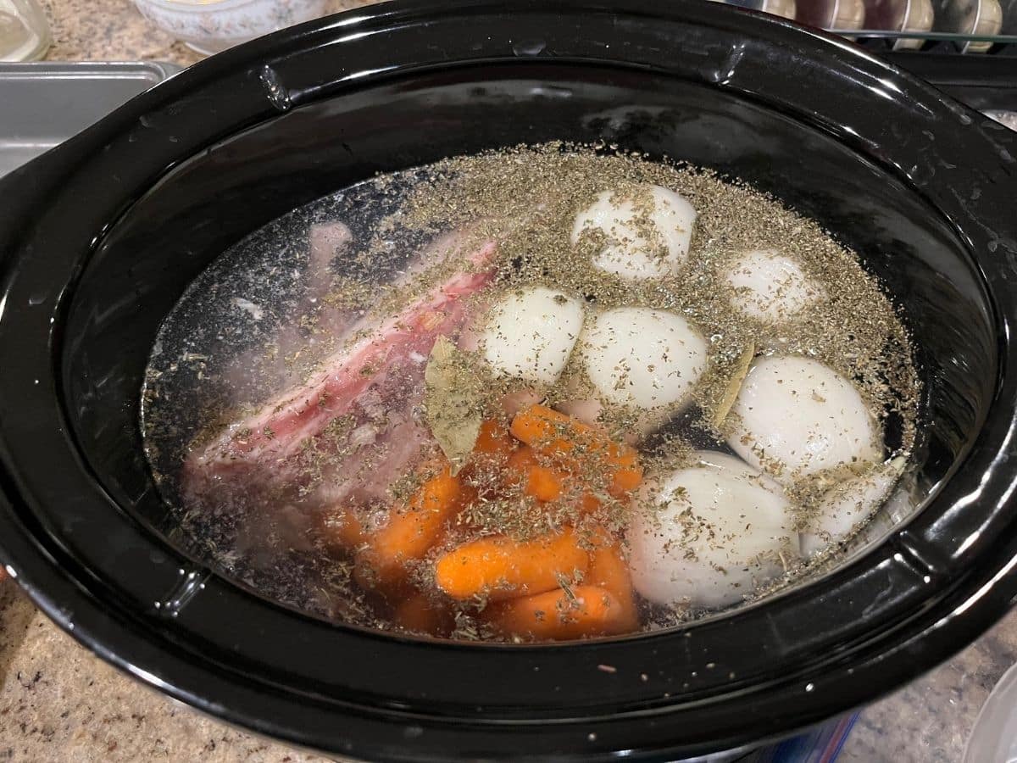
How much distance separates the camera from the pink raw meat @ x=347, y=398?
37.1 centimeters from the camera.

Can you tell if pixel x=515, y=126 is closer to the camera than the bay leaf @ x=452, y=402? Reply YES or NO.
NO

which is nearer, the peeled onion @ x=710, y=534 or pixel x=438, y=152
The closer one is the peeled onion @ x=710, y=534.

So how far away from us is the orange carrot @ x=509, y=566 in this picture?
That's 33.1 centimeters.

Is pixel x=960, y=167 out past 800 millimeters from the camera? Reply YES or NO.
NO

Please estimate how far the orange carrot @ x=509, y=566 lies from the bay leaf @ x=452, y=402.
Best guess: 6.6 centimeters.

